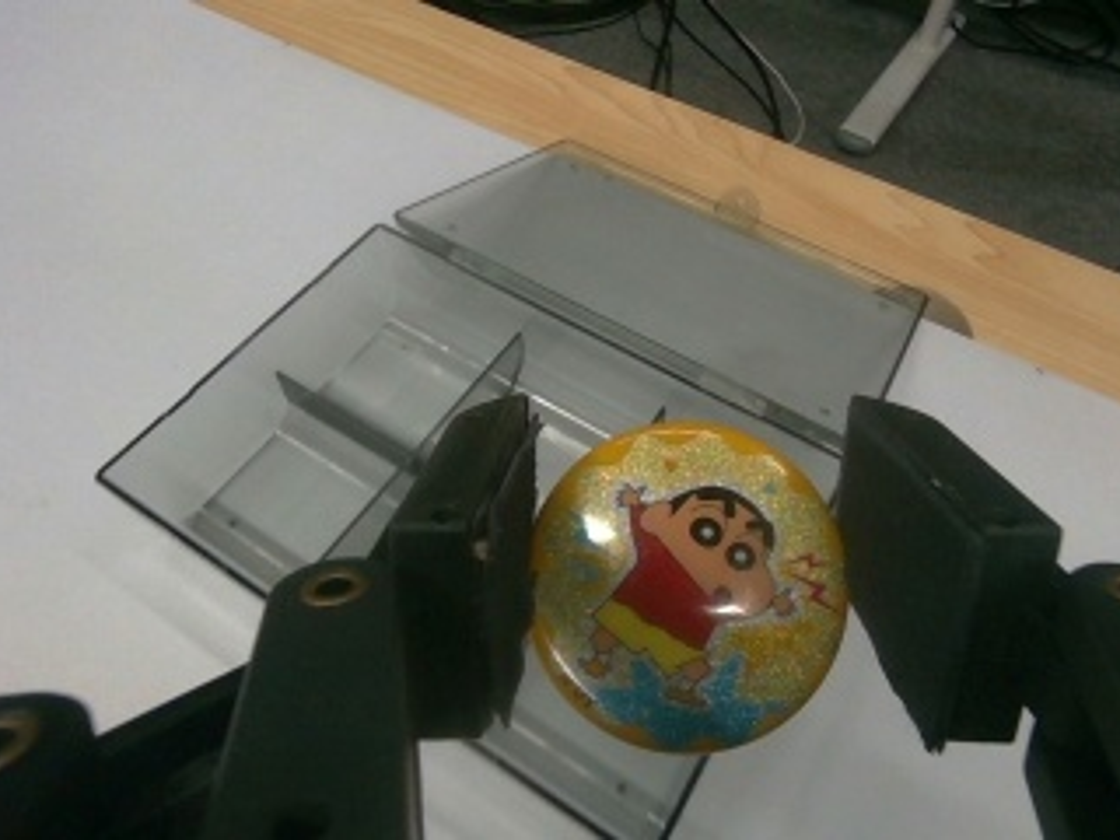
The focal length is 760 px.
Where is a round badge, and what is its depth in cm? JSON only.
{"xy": [687, 554], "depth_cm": 8.4}
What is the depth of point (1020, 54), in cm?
156.3
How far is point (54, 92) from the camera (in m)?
0.37
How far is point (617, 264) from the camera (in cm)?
32.6
